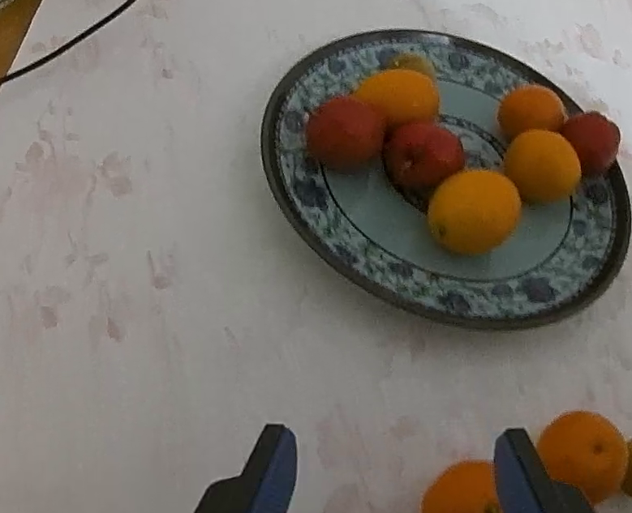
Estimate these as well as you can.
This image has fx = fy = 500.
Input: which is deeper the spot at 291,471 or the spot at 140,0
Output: I'd go with the spot at 140,0.
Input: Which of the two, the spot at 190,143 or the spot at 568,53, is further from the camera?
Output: The spot at 568,53 sits farther back.
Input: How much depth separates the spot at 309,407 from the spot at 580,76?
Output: About 4.7 inches.
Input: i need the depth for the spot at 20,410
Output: Depth: 6.2 inches.
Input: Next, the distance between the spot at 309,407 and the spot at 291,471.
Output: Approximately 2.4 inches.
